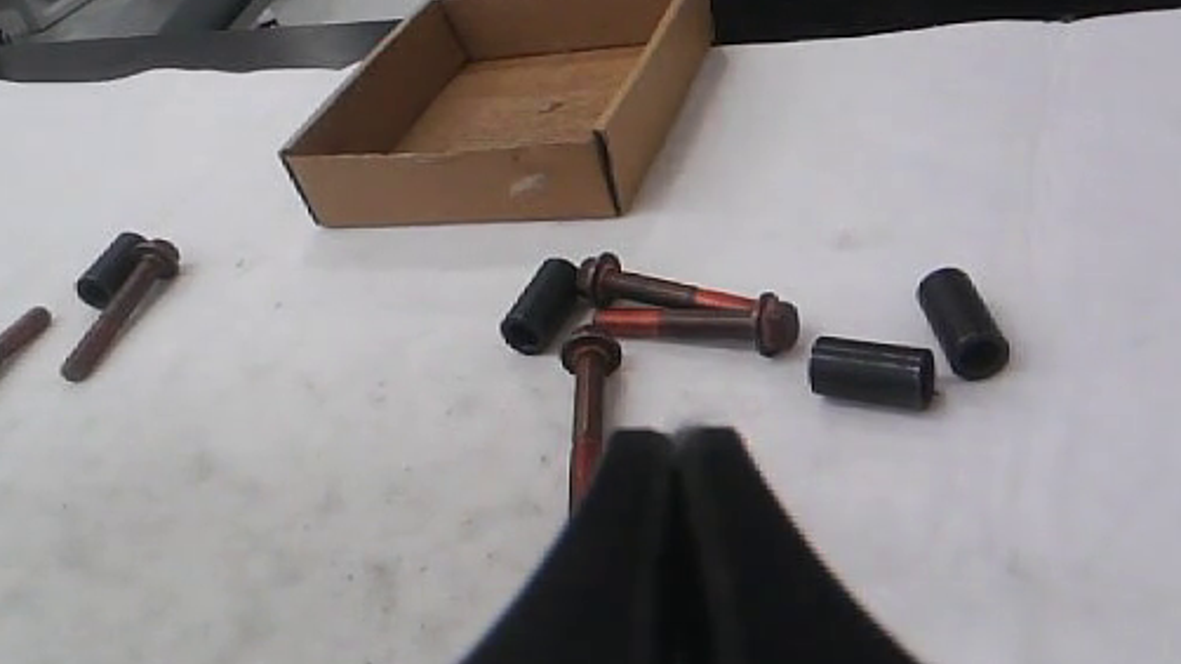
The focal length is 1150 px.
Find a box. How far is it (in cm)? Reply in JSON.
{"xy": [521, 102], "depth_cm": 56.7}
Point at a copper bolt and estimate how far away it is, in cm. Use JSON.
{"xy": [772, 326], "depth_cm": 36.3}
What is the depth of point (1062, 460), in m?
0.309
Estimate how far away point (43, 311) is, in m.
0.503
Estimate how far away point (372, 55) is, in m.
0.558
